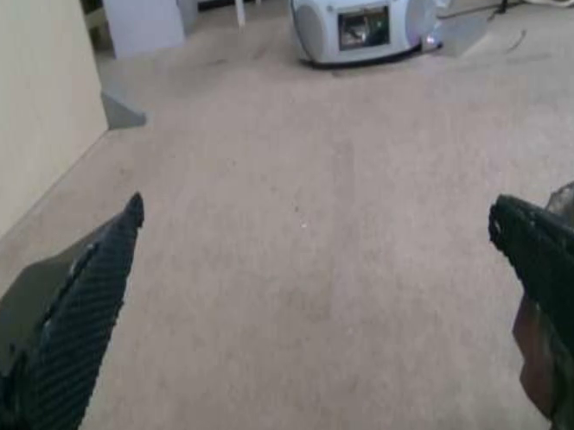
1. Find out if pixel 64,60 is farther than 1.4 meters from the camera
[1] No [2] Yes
1
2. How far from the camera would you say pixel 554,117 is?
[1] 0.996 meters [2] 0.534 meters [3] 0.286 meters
1
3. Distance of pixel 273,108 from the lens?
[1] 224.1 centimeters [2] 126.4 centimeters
2
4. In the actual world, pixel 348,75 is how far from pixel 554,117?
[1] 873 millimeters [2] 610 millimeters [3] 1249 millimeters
2
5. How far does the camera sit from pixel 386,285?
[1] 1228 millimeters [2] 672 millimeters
2
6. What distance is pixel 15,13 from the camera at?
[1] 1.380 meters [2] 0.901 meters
2
